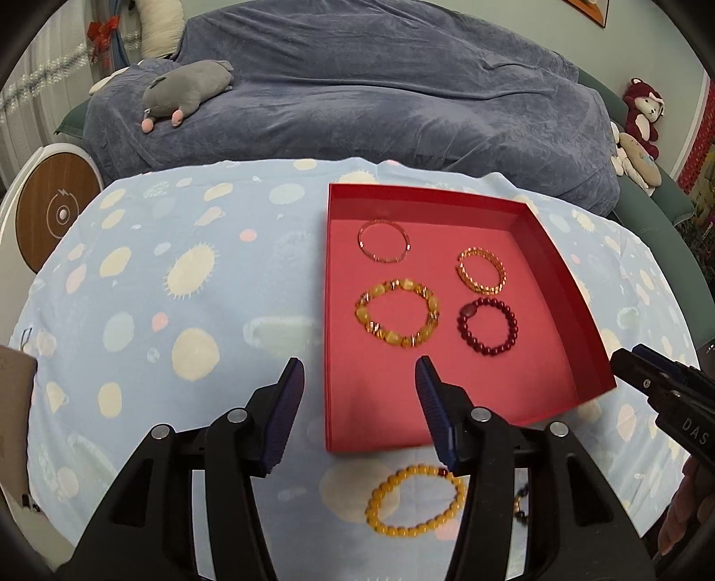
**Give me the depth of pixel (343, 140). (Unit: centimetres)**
About 70.9 centimetres

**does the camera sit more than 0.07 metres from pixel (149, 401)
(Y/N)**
Y

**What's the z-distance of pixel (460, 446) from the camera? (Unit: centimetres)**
About 6.5 centimetres

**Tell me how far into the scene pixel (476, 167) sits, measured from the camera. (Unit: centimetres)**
About 75.7 centimetres

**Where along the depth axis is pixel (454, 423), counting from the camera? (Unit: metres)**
About 0.072 metres

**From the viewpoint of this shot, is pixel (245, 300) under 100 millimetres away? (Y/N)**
N

